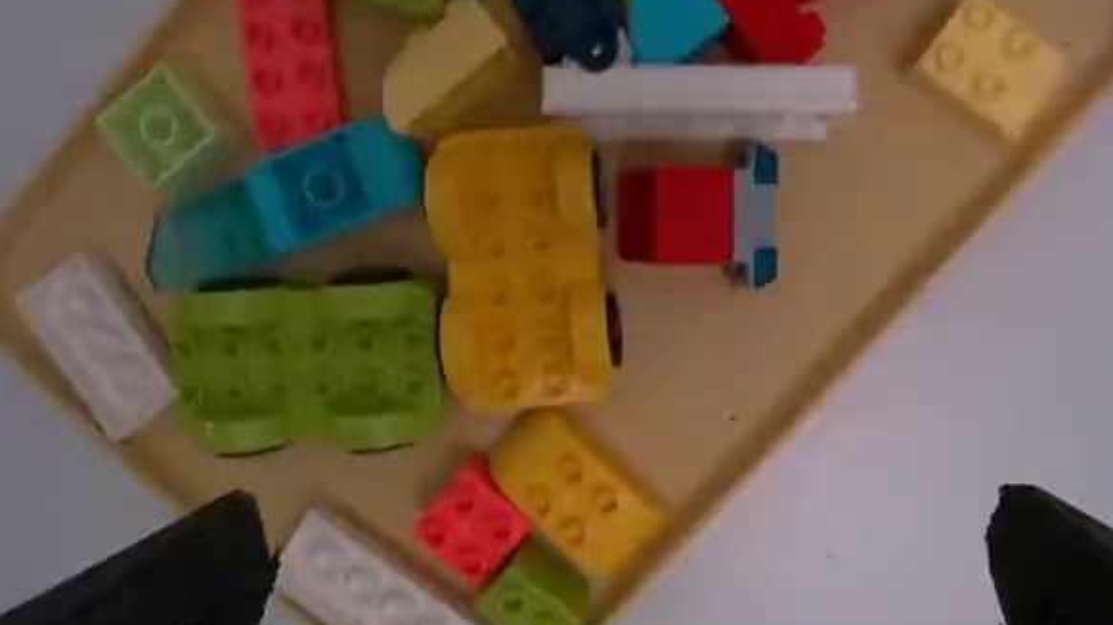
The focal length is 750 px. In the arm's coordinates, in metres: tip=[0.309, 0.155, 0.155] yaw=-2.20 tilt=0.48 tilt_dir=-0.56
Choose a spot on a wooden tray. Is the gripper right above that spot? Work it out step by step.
Wooden tray: pixel (729, 366)
Going straight down, the gripper lands at: (648, 362)
Offset right in the picture ≈ 0.030 m
Offset up in the picture ≈ -0.002 m
Picture right, in the arm's axes = (cos(yaw), sin(yaw)) = (cos(-2.20), sin(-2.20)) = (-0.589, -0.808)
Picture up, in the arm's axes = (-sin(yaw), cos(yaw)) = (0.808, -0.589)
Move = offset right * picture right + offset up * picture up = 0.030 * (-0.589, -0.808) + (-0.002) * (0.808, -0.589) = (-0.019, -0.023) m
Target = tip + move = (0.309, 0.155) + (-0.019, -0.023) = (0.290, 0.132) m
Distance to move = sqrt((-0.019)^2 + (-0.023)^2) = 0.030 m
Lined up (within 0.02 m)? 0.030 >= 0.02, so no
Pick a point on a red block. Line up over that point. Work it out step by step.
Red block: pixel (287, 21)
Going straight down, the gripper lands at: (648, 362)
Offset right in the picture ≈ -0.127 m
Offset up in the picture ≈ 0.123 m
Picture right, in the arm's axes = (cos(yaw), sin(yaw)) = (cos(-2.20), sin(-2.20)) = (-0.589, -0.808)
Picture up, in the arm's axes = (-sin(yaw), cos(yaw)) = (0.808, -0.589)
Move = offset right * picture right + offset up * picture up = -0.127 * (-0.589, -0.808) + 0.123 * (0.808, -0.589) = (0.174, 0.030) m
Target = tip + move = (0.309, 0.155) + (0.174, 0.030) = (0.483, 0.185) m
Distance to move = sqrt(0.174^2 + 0.030^2) = 0.177 m
Lined up already (within 0.02 m)? 0.177 >= 0.02, so no
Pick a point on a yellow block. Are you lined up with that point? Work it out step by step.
Yellow block: pixel (593, 511)
Going straight down, the gripper lands at: (648, 362)
Offset right in the picture ≈ -0.019 m
Offset up in the picture ≈ -0.051 m
Picture right, in the arm's axes = (cos(yaw), sin(yaw)) = (cos(-2.20), sin(-2.20)) = (-0.589, -0.808)
Picture up, in the arm's axes = (-sin(yaw), cos(yaw)) = (0.808, -0.589)
Move = offset right * picture right + offset up * picture up = -0.019 * (-0.589, -0.808) + (-0.051) * (0.808, -0.589) = (-0.030, 0.045) m
Target = tip + move = (0.309, 0.155) + (-0.030, 0.045) = (0.279, 0.200) m
Distance to move = sqrt((-0.030)^2 + 0.045^2) = 0.054 m
Lined up (within 0.02 m)? 0.054 >= 0.02, so no
